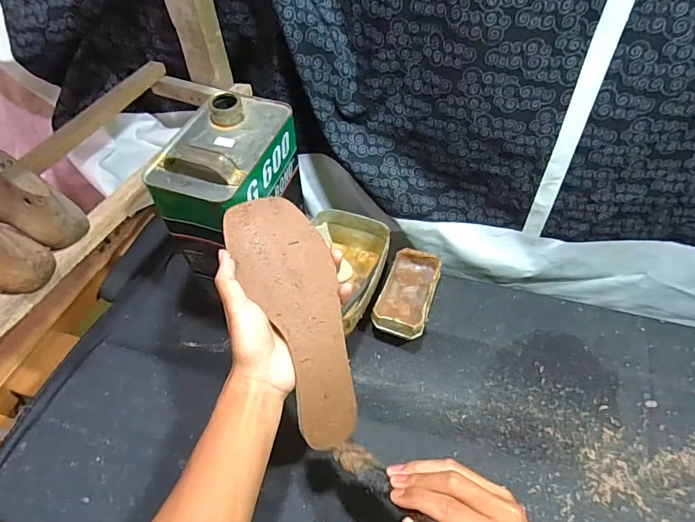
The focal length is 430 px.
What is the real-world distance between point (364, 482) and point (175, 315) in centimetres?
39.6

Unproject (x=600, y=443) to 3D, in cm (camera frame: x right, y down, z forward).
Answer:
(29.7, 21.4, 50.8)

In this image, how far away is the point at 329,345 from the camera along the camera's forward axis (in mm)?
385

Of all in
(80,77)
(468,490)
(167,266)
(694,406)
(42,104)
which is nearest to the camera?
(468,490)

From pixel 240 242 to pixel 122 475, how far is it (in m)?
0.308

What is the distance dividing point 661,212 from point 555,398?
0.365 m

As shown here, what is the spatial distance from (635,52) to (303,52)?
0.422 m

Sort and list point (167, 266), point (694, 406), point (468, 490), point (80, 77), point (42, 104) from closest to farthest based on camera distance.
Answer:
point (468, 490), point (694, 406), point (167, 266), point (80, 77), point (42, 104)

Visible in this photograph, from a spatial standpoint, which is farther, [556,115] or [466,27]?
[556,115]

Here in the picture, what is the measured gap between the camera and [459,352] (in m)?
0.577

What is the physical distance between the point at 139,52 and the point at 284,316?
0.618 metres

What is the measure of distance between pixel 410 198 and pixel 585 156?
0.271 m

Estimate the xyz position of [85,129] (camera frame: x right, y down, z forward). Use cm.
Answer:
(-37.9, -19.0, 62.5)

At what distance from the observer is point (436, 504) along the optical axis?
312 millimetres

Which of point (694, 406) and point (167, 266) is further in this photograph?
point (167, 266)

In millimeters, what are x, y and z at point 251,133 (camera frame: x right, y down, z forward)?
(-107, -142, 484)

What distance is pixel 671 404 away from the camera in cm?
51.9

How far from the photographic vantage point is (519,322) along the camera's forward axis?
1.921 ft

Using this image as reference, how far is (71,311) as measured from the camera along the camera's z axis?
0.623 meters

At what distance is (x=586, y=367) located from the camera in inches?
21.65

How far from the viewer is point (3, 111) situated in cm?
80.1

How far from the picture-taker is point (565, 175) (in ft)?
2.138

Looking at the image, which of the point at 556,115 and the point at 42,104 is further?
the point at 42,104
